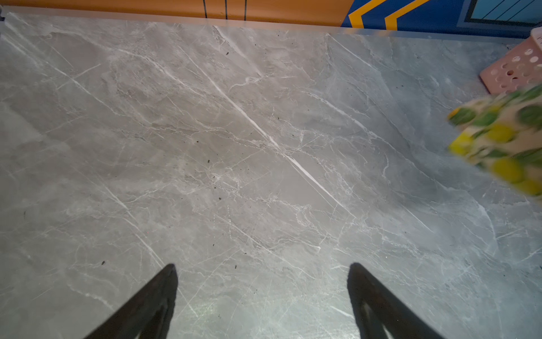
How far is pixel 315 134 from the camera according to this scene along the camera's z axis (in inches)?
11.94

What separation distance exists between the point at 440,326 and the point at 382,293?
0.30 metres

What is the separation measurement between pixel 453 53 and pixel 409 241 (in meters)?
0.40

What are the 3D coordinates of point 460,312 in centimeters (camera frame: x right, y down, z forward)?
(27.2, 19.1, 26.4)

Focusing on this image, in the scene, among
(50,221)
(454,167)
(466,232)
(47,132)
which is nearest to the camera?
(50,221)

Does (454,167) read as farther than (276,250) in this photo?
Yes

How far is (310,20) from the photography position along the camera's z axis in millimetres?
380

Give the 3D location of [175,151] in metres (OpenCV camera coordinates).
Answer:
(-0.125, -0.020, 0.264)

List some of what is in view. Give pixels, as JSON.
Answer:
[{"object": "lemon skirt", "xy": [505, 141]}]

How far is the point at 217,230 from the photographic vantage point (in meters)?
0.25

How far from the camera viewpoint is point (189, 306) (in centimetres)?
22.1

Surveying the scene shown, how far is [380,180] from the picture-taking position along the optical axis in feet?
0.98

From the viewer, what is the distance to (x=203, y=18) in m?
0.34

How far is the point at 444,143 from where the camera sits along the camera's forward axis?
0.34 m

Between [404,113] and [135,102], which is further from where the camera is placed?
[404,113]

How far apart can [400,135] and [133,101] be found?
428 millimetres

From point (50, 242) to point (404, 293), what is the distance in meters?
0.45

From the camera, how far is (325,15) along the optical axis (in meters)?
0.38
